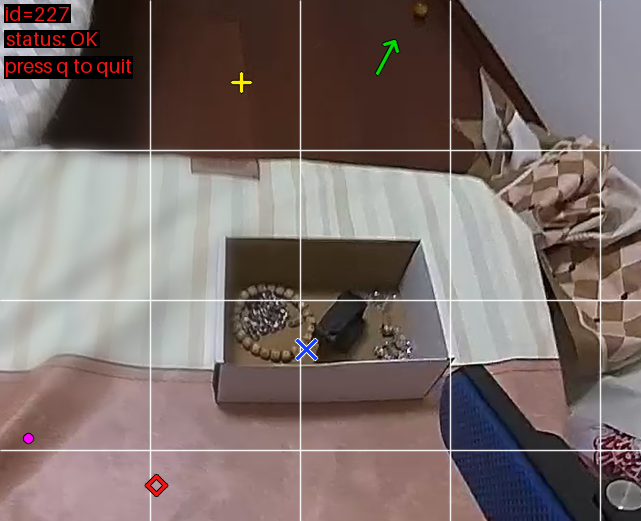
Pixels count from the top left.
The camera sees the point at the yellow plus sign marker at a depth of 148.0 cm.
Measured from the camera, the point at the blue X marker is 51.0 cm away.
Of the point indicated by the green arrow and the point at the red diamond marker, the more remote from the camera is the point indicated by the green arrow.
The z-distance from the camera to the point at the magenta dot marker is 40.3 cm.
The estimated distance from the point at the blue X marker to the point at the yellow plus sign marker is 112.4 cm.
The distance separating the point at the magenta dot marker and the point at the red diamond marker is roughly 10.5 cm.
